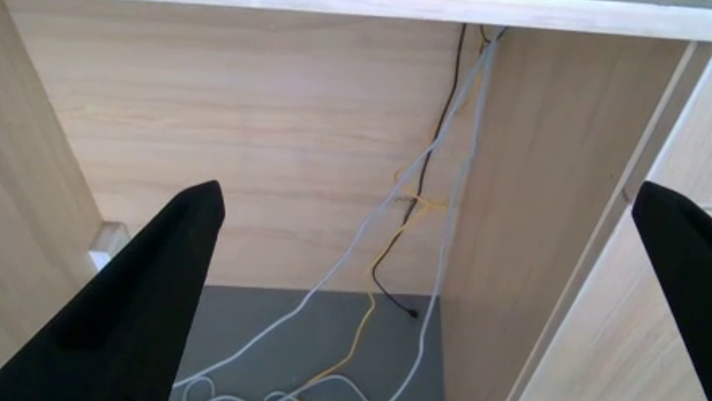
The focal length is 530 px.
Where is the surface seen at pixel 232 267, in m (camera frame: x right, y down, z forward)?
(-0.281, 0.157, 1.274)

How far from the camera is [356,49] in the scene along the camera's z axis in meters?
0.864

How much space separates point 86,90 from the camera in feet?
3.157

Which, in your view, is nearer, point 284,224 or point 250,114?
point 250,114

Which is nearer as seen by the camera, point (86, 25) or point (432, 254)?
point (86, 25)

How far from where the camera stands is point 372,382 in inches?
44.84

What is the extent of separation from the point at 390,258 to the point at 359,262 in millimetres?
73

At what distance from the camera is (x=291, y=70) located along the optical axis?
901 millimetres

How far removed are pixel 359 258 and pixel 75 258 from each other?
565mm

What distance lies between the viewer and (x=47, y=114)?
97.9cm

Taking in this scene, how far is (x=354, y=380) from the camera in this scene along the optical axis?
1.143 m

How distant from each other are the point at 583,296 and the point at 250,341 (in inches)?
35.46

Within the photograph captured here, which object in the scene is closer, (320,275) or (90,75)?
(90,75)

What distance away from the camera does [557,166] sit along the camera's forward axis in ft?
1.748

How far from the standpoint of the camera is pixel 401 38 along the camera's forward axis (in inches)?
33.17

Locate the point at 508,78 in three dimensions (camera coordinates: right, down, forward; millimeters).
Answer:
(213, -167, 737)

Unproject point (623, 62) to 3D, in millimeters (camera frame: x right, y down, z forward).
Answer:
(208, -107, 408)

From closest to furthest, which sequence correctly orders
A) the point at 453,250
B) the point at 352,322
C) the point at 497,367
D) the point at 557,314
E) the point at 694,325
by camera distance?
the point at 694,325, the point at 557,314, the point at 497,367, the point at 453,250, the point at 352,322

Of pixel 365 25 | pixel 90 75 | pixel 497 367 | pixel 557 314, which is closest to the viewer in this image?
pixel 557 314

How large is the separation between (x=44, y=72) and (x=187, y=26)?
0.276 meters

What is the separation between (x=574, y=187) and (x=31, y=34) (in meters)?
0.859

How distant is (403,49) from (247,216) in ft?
1.640

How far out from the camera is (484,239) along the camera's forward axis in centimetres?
83.7
